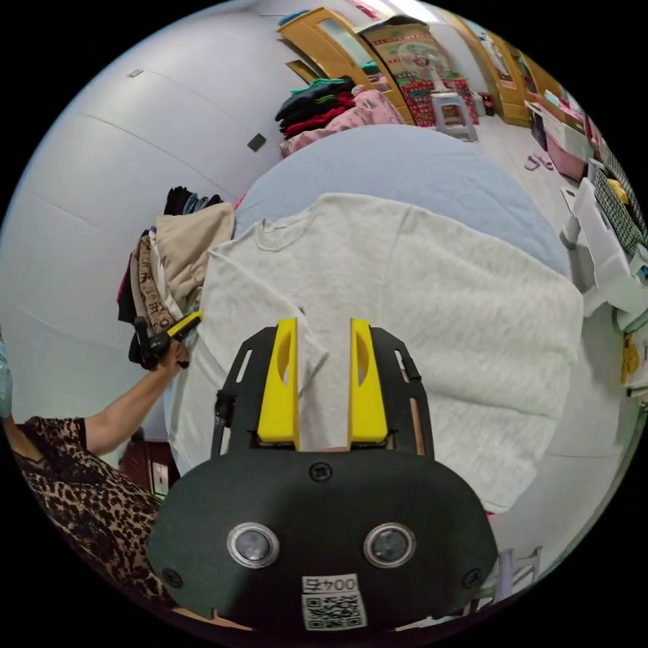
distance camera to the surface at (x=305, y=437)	9.8 inches
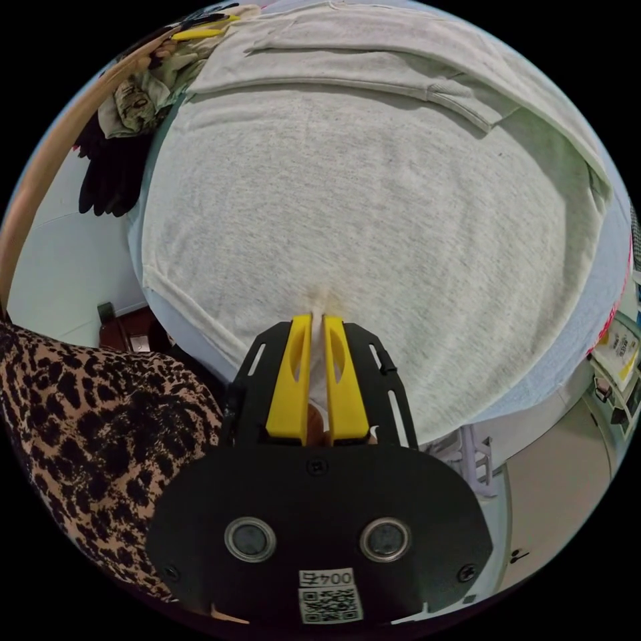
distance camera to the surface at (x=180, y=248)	10.6 inches
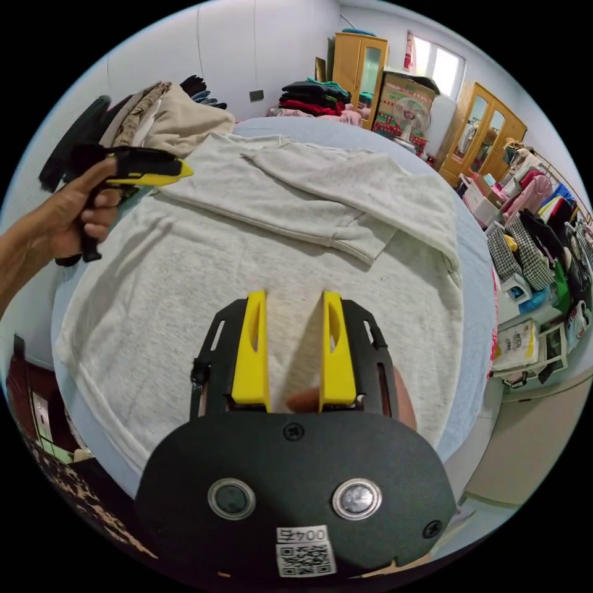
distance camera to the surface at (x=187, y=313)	7.7 inches
